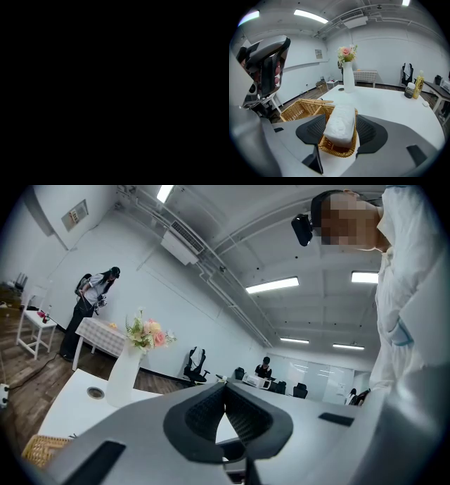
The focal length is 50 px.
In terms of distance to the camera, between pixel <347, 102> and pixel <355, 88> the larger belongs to pixel <355, 88>.
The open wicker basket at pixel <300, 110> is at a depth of 245 mm.
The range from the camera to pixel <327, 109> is 198 mm.
